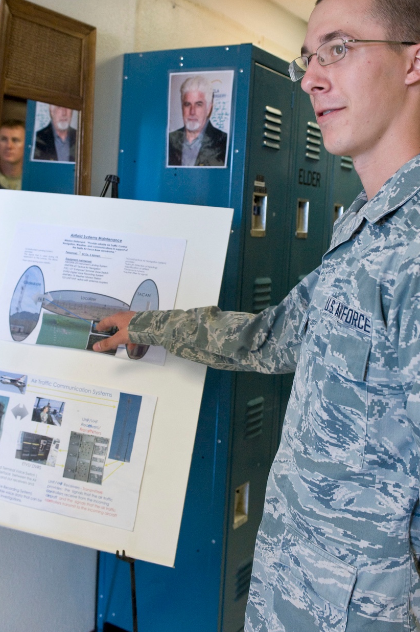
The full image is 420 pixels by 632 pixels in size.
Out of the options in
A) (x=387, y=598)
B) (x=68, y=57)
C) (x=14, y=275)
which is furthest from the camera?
(x=68, y=57)

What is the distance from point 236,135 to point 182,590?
1.51 metres

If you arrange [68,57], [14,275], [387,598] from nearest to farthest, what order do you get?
[387,598] → [14,275] → [68,57]

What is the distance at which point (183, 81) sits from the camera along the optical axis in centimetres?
213

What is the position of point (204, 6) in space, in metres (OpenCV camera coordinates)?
(-0.02, -1.29, 2.75)

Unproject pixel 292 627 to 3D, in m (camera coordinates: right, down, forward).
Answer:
(0.14, 0.53, 1.11)

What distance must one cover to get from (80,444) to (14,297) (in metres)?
0.42

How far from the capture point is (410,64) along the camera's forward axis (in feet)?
3.57

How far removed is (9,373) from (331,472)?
95cm

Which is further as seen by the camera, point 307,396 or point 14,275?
point 14,275

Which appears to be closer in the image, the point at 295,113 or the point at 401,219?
the point at 401,219

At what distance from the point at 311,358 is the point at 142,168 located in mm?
1345

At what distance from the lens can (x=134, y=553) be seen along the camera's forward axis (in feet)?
5.01

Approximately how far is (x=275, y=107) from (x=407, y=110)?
3.70 feet

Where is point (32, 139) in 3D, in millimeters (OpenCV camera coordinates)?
(-525, -520, 1964)

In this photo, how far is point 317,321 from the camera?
112 cm

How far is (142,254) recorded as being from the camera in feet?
5.43

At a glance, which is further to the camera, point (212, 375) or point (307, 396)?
point (212, 375)

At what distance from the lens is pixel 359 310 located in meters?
1.01

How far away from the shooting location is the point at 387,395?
988 millimetres

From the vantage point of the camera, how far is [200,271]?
162 cm

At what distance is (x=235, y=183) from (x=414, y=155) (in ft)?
3.30

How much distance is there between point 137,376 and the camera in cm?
161
